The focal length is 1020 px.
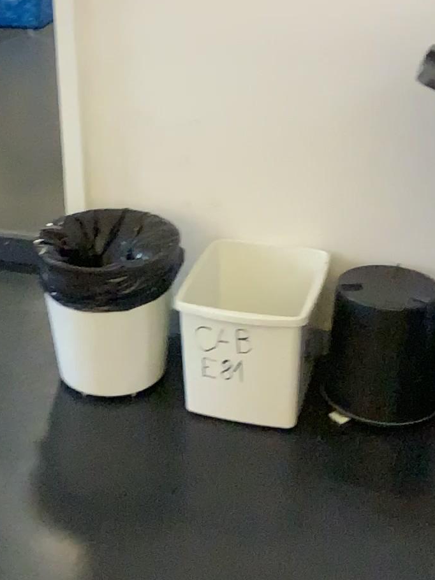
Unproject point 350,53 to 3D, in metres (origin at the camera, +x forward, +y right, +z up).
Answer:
(2.46, 0.33, 0.58)

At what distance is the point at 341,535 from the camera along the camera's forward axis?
2.21m

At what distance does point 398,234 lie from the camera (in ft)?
8.66

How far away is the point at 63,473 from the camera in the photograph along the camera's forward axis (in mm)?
2376

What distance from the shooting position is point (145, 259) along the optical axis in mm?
2571

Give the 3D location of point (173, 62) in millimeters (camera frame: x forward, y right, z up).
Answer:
(2576, -110, 583)

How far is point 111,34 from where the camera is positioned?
258 centimetres

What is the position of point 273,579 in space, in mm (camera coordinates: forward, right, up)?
(2089, 108, -560)

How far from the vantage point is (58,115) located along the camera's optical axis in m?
2.75

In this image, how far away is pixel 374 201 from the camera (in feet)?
8.59

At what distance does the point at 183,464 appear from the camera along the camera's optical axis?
2423mm

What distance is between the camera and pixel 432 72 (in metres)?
1.91
